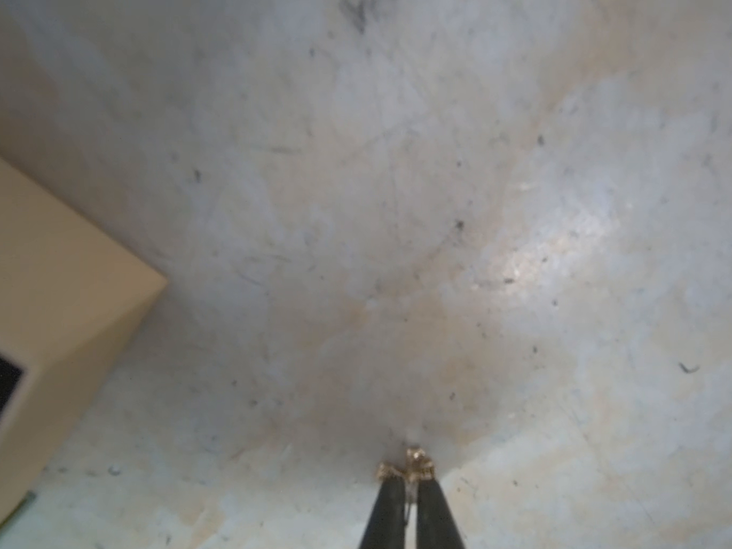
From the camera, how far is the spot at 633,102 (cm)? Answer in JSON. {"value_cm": 6}
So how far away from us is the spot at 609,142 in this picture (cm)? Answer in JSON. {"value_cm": 6}
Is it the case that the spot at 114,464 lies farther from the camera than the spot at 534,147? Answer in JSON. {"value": true}
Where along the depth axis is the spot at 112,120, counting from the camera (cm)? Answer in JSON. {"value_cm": 7}
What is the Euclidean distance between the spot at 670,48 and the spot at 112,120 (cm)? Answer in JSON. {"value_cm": 10}
